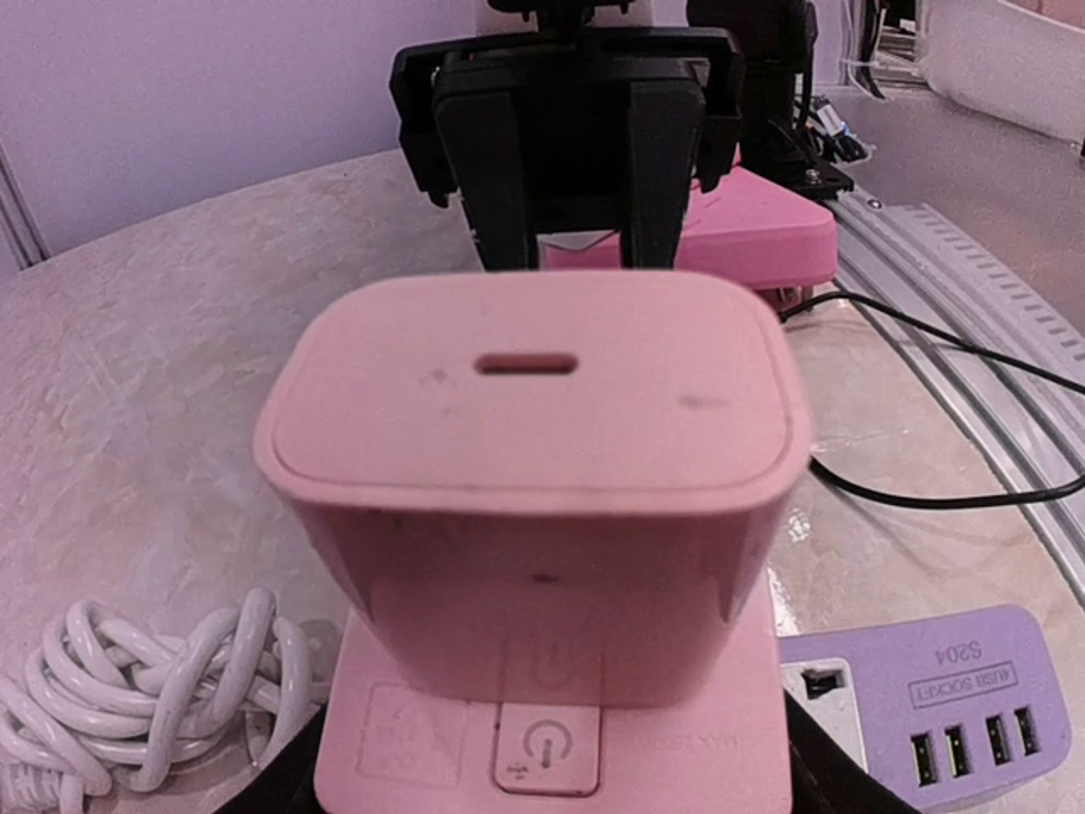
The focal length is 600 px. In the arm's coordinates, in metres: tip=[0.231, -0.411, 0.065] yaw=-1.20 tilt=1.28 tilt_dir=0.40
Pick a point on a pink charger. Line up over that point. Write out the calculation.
Pink charger: at (534, 441)
Where the gripper would land: (551, 704)
Error right in the image ≈ 0.007 m (as if seen from straight overhead; perspective puts the point's pixel left of the landing spot)
Error up in the image ≈ -0.004 m
Image right, in the arm's axes = (cos(yaw), sin(yaw)) = (cos(-1.20), sin(-1.20)) = (0.362, -0.932)
Image up, in the arm's axes = (-sin(yaw), cos(yaw)) = (0.932, 0.362)
Move = error right · image right + error up · image up = 0.007 · (0.362, -0.932) + (-0.004) · (0.932, 0.362) = (-0.001, -0.008) m
New position = tip + move = (0.231, -0.411) + (-0.001, -0.008) = (0.230, -0.419) m
Distance to move = √((-0.001)² + (-0.008)²) = 0.008 m
Lined up to begin with (within 0.02 m)? 0.008 < 0.02, so yes
